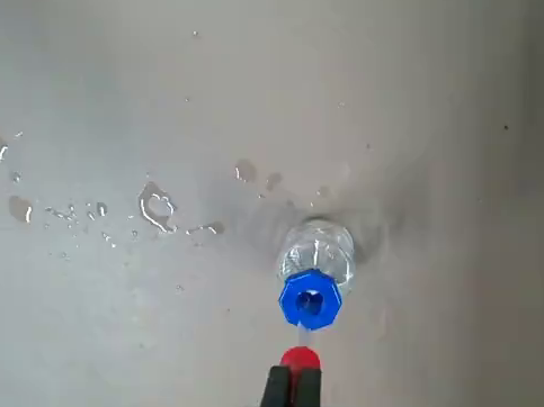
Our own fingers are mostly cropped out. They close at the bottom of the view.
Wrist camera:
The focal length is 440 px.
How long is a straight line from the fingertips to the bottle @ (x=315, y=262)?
Roughly 4.7 in.
